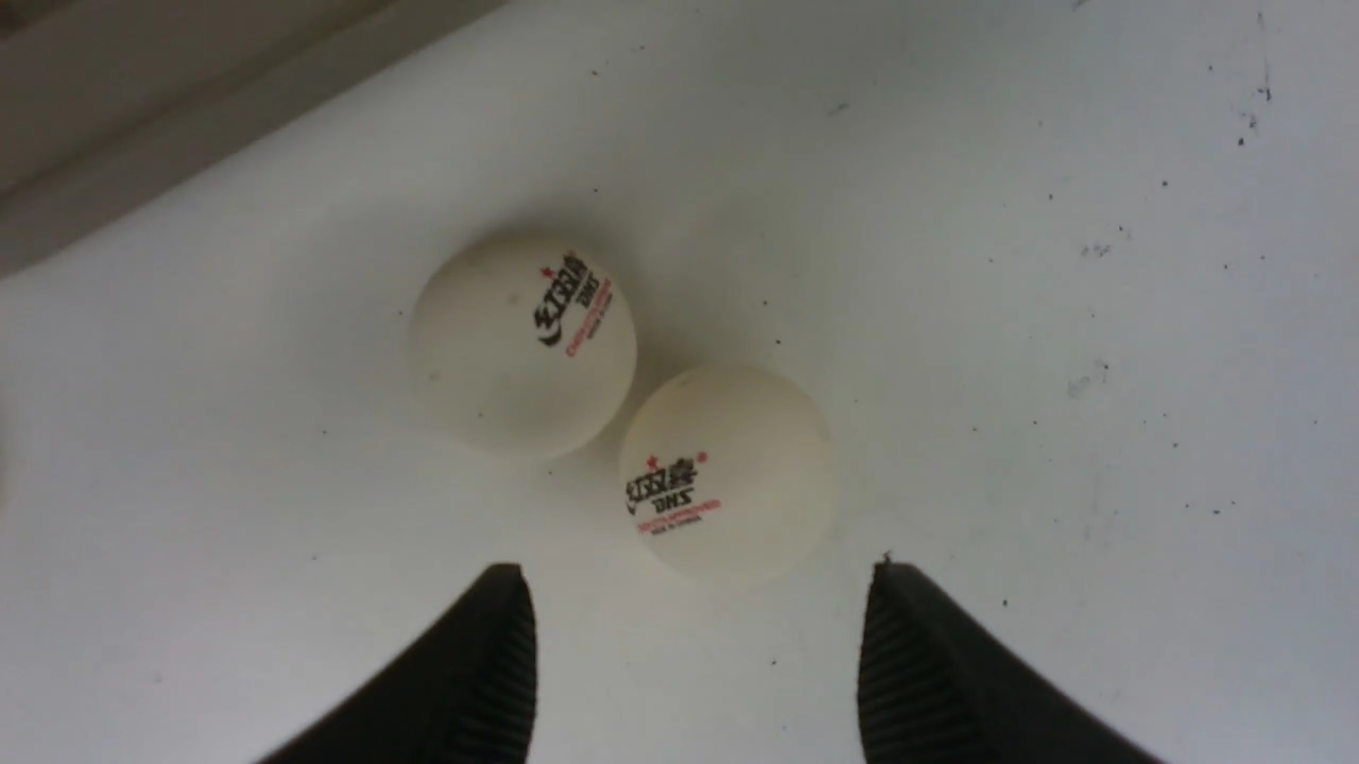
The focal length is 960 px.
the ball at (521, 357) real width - 37mm
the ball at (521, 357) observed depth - 149mm
